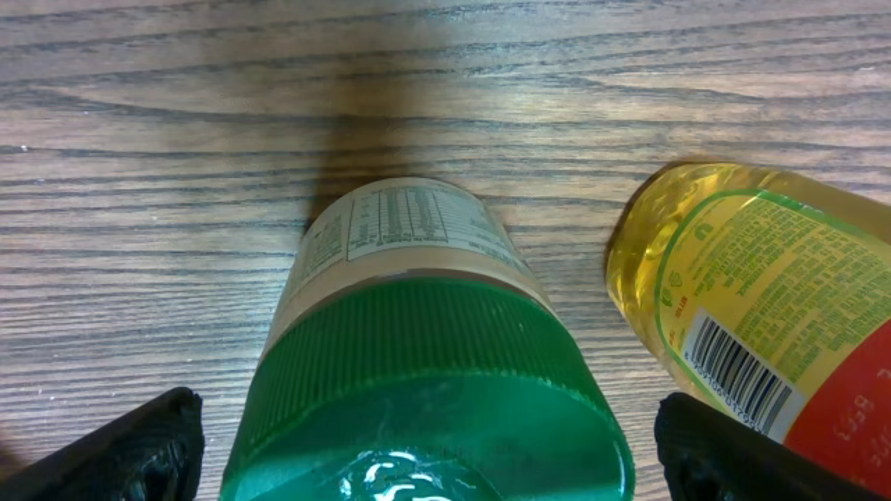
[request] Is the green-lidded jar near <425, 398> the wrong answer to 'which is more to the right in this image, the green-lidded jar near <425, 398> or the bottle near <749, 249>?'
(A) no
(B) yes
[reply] B
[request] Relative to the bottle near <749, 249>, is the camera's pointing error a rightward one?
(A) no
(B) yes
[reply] A
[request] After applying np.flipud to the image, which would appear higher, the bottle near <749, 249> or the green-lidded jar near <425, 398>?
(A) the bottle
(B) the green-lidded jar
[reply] B
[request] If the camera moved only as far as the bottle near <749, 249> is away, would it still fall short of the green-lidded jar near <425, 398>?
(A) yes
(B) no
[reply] B
